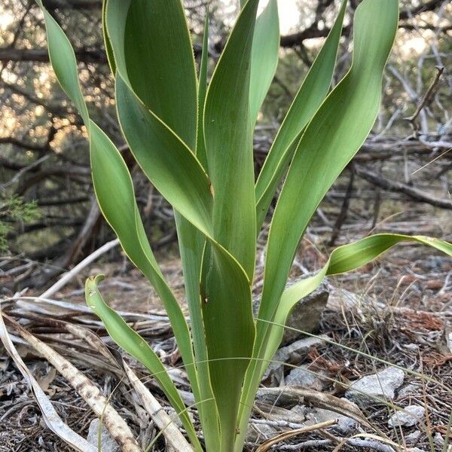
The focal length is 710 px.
<question>Longest visible extent of the white rock located at (376, 386)?</question>
<answer>About 0.060 m</answer>
<question>distance camera the rock located at (289, 357)</question>
<answer>About 0.771 m</answer>
<question>Camera-to-fallen branch located at (402, 188) range?</question>
<answer>About 1.431 m</answer>
